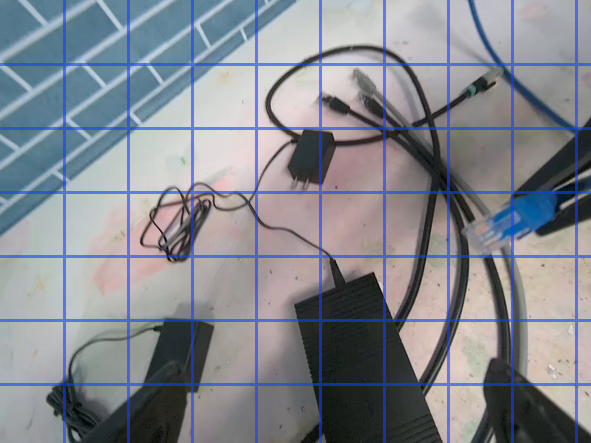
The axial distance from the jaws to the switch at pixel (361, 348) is 82 mm.
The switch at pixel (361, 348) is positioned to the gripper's right.
